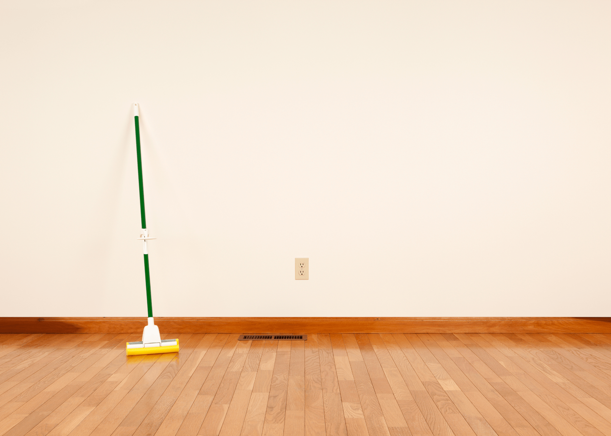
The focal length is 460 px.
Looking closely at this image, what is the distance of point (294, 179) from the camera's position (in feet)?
7.18

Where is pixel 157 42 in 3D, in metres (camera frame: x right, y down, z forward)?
(-0.70, -0.82, 2.15)

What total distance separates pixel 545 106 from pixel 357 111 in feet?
2.93

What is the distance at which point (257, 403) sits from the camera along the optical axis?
1.45m

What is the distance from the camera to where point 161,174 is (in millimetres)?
2195

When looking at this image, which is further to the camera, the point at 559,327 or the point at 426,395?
the point at 559,327

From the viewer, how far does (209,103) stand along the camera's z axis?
7.09ft

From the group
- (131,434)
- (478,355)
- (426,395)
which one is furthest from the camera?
(478,355)

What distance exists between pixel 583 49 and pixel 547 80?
0.72ft

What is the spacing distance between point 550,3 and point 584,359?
5.25 ft

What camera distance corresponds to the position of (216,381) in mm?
1622

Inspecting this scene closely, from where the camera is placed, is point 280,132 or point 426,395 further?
point 280,132

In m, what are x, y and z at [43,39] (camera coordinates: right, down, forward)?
(-1.24, -0.84, 2.16)

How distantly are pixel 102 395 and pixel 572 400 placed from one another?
1.52 metres

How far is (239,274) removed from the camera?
2.22 metres

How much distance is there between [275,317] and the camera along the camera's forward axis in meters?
2.23

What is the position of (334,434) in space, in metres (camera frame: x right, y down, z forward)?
(0.08, 0.59, 1.26)

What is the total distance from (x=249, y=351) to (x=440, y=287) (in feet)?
3.16

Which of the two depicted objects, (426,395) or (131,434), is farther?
(426,395)

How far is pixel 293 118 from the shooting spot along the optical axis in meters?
2.17

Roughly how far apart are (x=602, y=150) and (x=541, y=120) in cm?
32

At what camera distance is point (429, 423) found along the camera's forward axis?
1309 millimetres

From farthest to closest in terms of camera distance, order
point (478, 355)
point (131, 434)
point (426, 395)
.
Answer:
point (478, 355)
point (426, 395)
point (131, 434)
